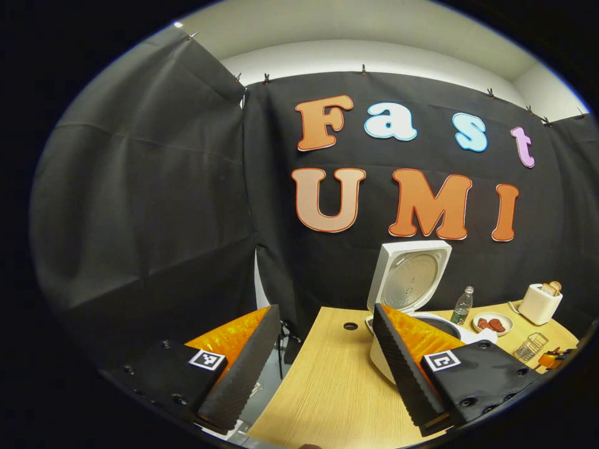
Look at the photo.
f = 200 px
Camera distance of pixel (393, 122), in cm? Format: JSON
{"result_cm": 71.0}
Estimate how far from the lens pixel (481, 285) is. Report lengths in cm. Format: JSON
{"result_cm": 62.2}
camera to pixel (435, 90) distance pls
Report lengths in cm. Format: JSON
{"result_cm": 60.0}
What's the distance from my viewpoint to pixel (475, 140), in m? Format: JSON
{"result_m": 0.572}
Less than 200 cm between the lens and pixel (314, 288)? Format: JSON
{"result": true}
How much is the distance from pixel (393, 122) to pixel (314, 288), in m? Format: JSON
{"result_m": 1.010}
